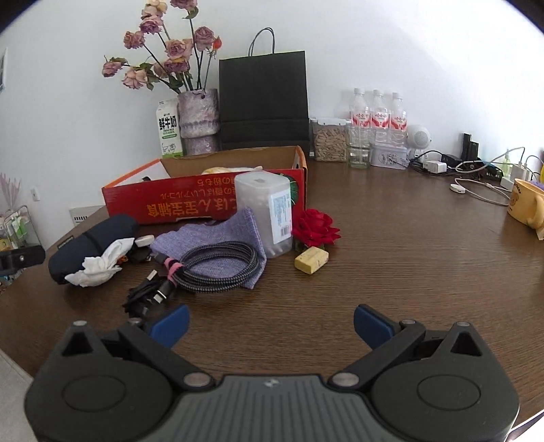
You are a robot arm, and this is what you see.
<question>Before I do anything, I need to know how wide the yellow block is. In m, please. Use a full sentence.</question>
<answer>A gripper closing on the yellow block needs an opening of about 0.025 meters.</answer>
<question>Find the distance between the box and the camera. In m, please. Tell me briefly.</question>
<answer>The box appears at a camera distance of 0.348 meters.</answer>
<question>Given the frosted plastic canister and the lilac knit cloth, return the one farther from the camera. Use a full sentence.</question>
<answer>Of the frosted plastic canister and the lilac knit cloth, the camera is farther from the lilac knit cloth.</answer>
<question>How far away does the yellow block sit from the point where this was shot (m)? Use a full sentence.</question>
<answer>Looking through the camera, the yellow block is about 0.255 meters away.</answer>
